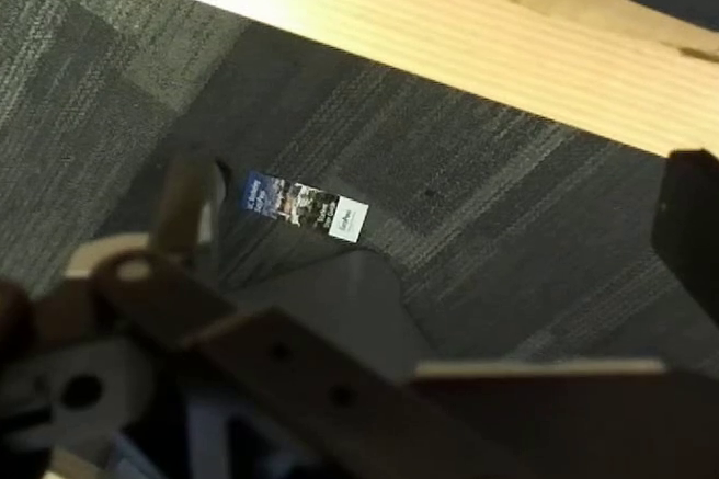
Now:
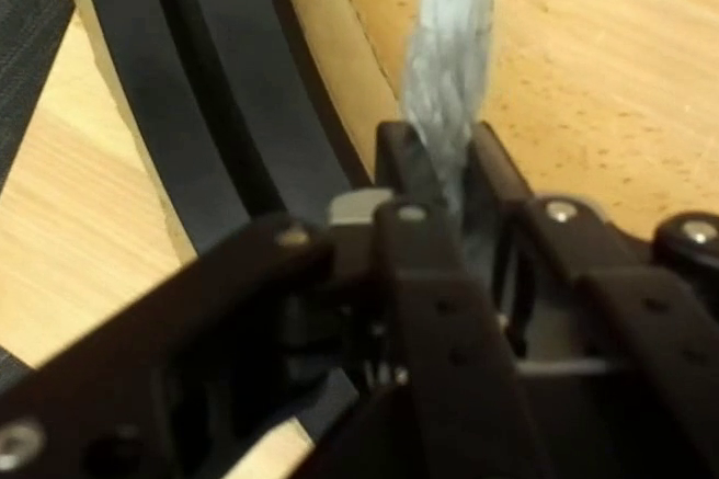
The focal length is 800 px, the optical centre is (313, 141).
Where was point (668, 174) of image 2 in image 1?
out of view
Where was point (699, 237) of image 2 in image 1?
on the gripper
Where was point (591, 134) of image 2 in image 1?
out of view
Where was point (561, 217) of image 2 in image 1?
on the gripper
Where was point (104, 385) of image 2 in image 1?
on the gripper
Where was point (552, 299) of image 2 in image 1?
on the gripper
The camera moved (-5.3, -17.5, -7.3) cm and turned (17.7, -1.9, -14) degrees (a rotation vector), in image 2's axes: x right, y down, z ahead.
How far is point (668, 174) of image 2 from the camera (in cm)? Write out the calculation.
Match in image 1: out of view, so can't triangulate
Estimated depth ≈ 30.1 cm
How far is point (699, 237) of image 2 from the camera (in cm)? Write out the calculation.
Match in image 1: it moves with the camera, so can't triangulate
Estimated depth ≈ 12.2 cm
